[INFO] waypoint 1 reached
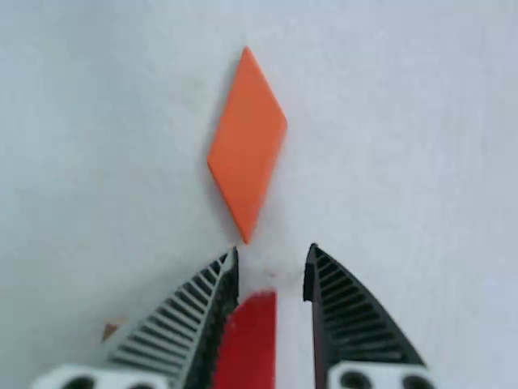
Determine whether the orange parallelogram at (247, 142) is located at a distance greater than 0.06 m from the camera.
yep
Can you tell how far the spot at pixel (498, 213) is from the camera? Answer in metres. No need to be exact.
0.14 m
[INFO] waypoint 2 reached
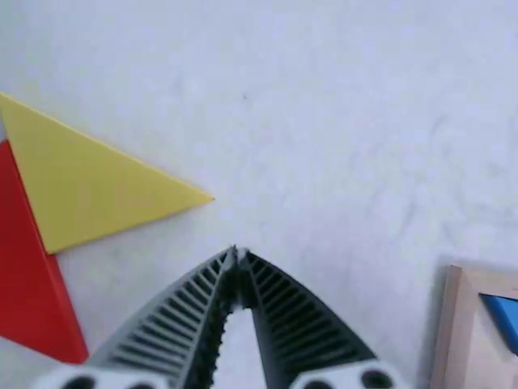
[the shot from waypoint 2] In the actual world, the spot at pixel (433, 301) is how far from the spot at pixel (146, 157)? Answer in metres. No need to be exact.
0.13 m
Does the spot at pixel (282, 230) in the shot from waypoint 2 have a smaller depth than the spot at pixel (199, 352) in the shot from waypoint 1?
nope
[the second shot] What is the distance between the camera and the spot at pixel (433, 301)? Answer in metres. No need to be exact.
0.16 m
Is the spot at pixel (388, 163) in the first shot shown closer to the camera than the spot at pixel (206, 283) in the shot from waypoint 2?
nope
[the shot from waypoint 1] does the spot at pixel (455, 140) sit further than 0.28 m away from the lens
nope
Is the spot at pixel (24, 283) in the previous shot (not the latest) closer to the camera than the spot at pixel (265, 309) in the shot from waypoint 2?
nope
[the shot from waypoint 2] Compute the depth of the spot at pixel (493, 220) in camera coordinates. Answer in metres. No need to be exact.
0.16 m
